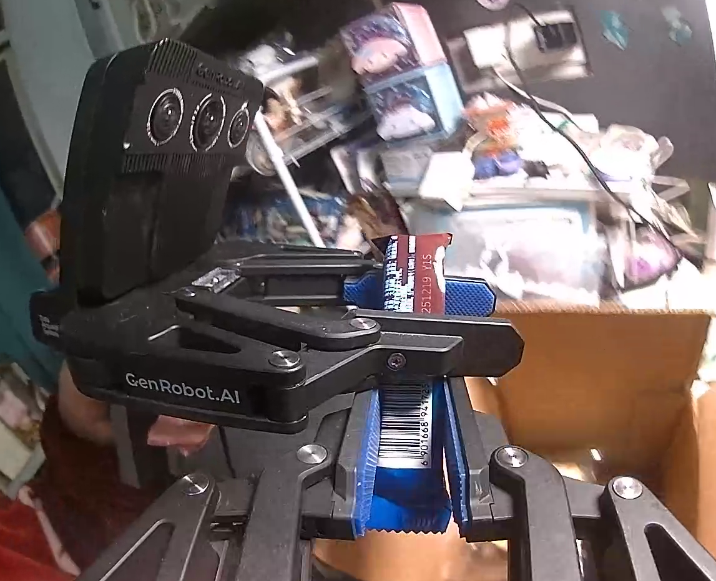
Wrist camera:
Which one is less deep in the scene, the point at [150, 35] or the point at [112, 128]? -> point at [112, 128]
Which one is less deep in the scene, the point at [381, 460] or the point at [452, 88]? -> point at [381, 460]
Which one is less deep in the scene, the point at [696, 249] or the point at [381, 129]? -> point at [696, 249]
